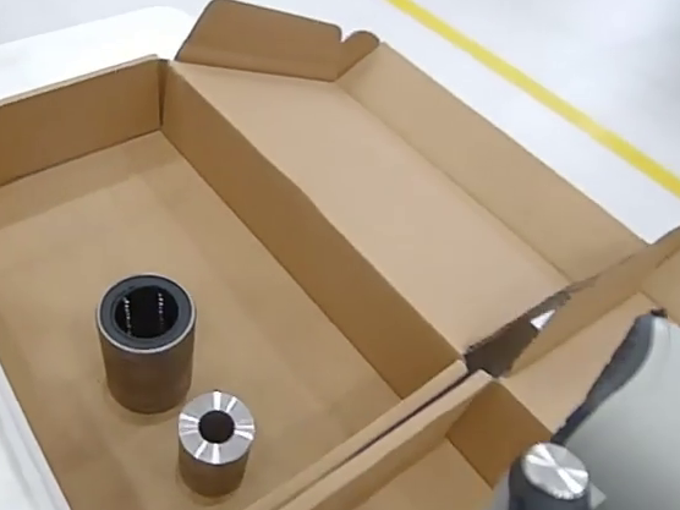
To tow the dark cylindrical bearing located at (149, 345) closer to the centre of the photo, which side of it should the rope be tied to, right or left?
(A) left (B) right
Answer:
B
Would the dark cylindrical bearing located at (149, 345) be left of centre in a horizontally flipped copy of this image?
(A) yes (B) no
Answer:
B
